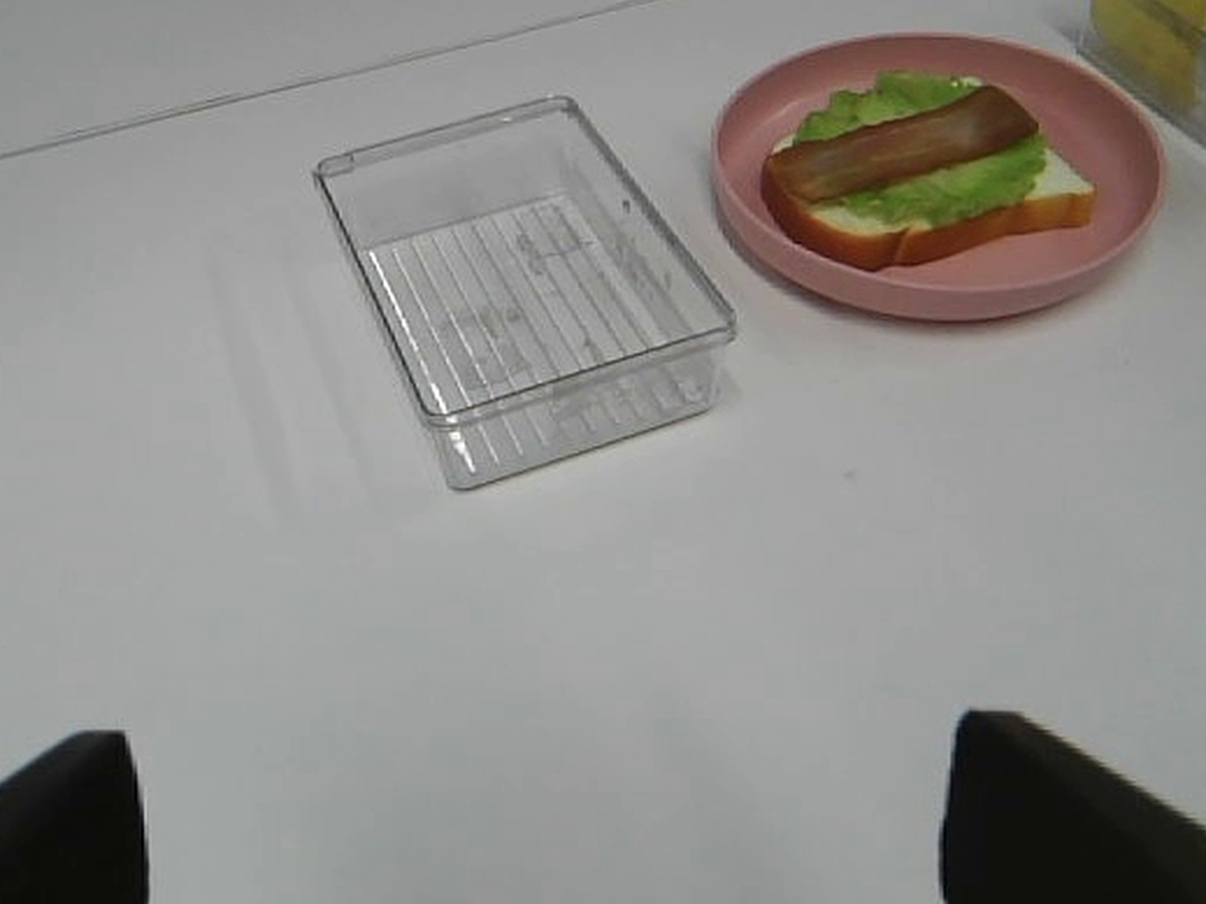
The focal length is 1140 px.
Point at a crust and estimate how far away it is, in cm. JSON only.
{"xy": [900, 247], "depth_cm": 52.6}
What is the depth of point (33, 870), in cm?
9.6
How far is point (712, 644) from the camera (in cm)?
41.8
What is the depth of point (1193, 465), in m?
0.458
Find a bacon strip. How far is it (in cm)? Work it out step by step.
Location: (884, 154)
Endpoints: (782, 184), (1021, 109)
Apparent size = √((1021 - 782)² + (184 - 109)²) = 250 px
Physical size ≈ 12.5 cm
Depth = focal length · physical size / apparent size = 1140 · 12.5 / 250 = 57.0 cm
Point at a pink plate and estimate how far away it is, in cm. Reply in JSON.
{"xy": [1090, 122], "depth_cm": 57.5}
